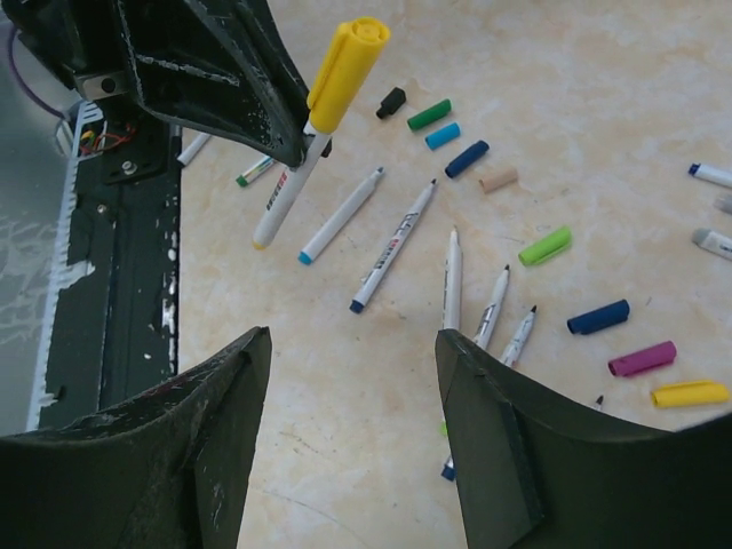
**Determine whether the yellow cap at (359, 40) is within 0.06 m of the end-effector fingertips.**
No

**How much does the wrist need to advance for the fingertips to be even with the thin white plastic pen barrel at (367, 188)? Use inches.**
9.1

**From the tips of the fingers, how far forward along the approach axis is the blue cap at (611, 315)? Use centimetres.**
9.6

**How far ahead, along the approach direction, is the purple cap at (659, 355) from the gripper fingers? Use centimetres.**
6.7

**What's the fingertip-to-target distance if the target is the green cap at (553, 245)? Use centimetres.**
24.1

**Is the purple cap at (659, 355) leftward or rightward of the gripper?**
right

